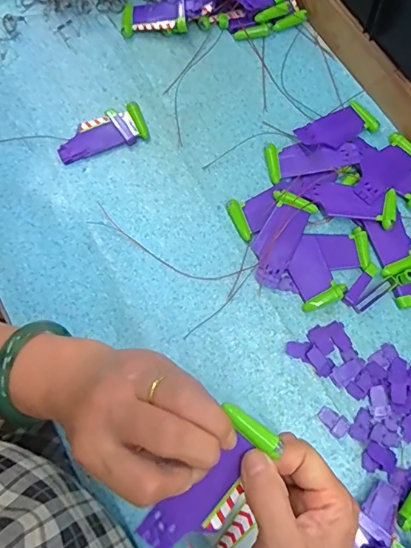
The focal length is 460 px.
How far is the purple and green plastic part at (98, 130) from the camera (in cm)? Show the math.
Opposite edges: (58, 150), (146, 123)
True size ≈ 9.4 cm
Apparent size = √((146 − 58)² + (150 − 123)²) = 92 px
Depth = focal length × true size ÷ apparent size = 460 × 9.4 ÷ 92 = 47.0 cm
